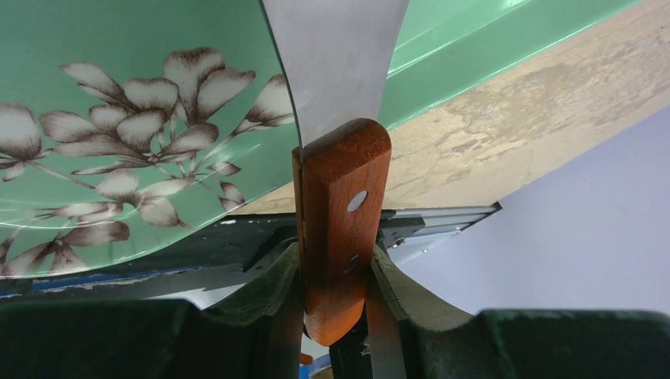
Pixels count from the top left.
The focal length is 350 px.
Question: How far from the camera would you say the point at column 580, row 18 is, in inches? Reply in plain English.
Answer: The range from the camera to the point at column 580, row 18 is 5.8 inches.

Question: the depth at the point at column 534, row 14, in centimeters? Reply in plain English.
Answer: The estimated depth of the point at column 534, row 14 from the camera is 13.9 centimeters.

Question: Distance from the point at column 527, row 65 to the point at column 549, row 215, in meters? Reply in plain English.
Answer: distance from the point at column 549, row 215 to the point at column 527, row 65 is roughly 0.360 meters

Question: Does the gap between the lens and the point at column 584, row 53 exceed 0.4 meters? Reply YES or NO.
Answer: NO.

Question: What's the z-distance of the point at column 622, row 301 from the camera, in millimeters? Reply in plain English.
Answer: Relative to the camera, the point at column 622, row 301 sits at a depth of 408 millimeters.

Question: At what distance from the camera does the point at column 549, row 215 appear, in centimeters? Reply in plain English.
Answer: From the viewpoint of this photo, the point at column 549, row 215 is 46.5 centimeters away.

